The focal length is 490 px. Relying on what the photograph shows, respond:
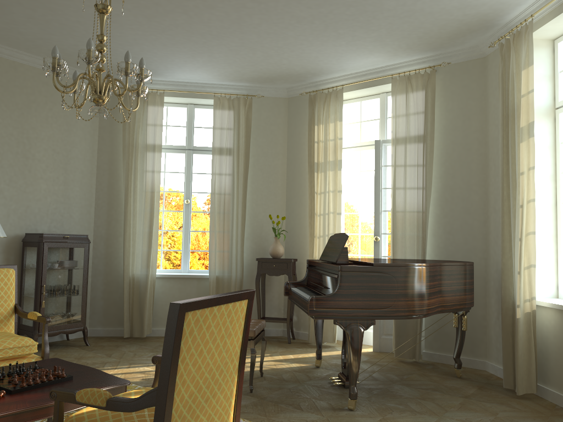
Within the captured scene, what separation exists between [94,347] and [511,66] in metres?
5.61

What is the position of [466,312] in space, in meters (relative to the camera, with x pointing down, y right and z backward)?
(1.02, 1.86, -4.90)

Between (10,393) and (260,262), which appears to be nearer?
(10,393)

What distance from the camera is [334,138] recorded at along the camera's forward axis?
649 cm

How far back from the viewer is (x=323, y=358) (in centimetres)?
568

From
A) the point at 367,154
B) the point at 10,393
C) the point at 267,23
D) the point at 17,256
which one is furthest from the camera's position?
the point at 367,154

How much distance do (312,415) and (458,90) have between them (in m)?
3.99

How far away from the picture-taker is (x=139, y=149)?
6775mm

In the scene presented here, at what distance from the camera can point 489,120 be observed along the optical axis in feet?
17.7

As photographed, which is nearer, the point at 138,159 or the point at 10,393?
the point at 10,393

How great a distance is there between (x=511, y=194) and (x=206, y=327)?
3.67 metres

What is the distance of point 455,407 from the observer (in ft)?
13.2

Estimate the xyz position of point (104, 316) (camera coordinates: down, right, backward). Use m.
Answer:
(1.46, -2.44, -6.72)

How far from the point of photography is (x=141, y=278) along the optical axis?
6.59 metres

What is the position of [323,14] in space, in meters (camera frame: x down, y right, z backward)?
(-1.95, 0.42, -4.84)

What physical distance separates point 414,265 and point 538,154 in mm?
1853

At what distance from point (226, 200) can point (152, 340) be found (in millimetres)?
2137

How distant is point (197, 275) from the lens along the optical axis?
6.87 metres

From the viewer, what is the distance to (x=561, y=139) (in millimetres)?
4710

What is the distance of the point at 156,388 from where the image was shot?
1.85 meters

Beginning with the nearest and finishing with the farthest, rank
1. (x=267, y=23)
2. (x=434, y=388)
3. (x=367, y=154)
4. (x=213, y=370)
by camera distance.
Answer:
(x=213, y=370)
(x=434, y=388)
(x=267, y=23)
(x=367, y=154)

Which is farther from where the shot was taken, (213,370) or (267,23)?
(267,23)

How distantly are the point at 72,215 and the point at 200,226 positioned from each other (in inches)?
69.3
